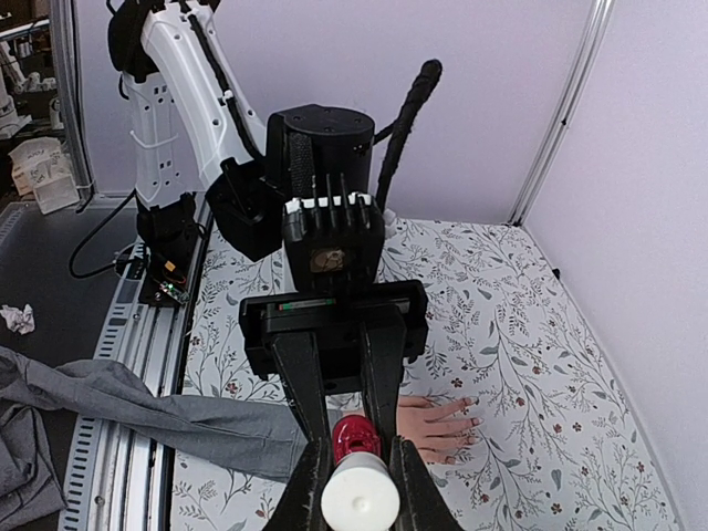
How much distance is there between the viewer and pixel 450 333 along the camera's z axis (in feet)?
1.902

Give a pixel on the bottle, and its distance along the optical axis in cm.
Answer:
(356, 435), 14.0 cm

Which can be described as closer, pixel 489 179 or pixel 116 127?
pixel 116 127

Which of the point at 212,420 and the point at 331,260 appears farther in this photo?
the point at 212,420

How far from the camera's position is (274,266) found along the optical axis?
630 millimetres

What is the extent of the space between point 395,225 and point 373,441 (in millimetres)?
655

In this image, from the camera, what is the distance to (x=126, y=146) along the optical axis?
0.640 meters

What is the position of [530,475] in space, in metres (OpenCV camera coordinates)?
(0.234, 0.283, 0.413)

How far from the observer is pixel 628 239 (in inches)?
22.36

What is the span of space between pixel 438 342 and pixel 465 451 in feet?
0.590

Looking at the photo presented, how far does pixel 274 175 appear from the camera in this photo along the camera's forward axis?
251 mm

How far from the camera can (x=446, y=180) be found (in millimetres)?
819

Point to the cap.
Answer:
(358, 498)

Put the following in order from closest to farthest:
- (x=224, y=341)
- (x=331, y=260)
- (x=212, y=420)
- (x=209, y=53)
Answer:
(x=331, y=260), (x=209, y=53), (x=212, y=420), (x=224, y=341)

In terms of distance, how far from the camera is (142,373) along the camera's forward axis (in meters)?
0.436

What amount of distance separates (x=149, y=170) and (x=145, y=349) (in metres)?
0.243

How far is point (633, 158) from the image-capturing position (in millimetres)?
546

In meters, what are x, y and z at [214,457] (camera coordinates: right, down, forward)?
(-0.159, 0.217, 0.365)

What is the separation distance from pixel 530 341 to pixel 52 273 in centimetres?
84.5
